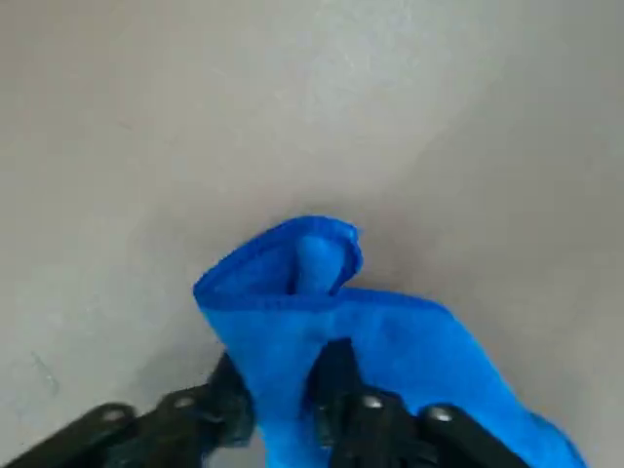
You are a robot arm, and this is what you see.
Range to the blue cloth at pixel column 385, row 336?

15.2 centimeters.

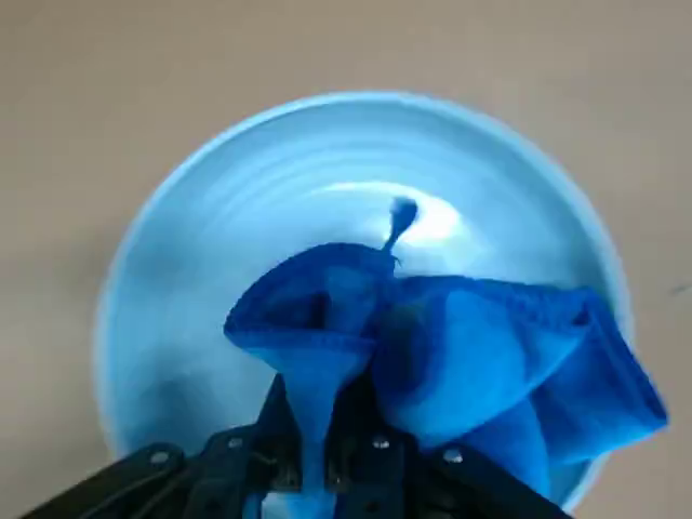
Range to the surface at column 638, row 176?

17.7 centimeters.

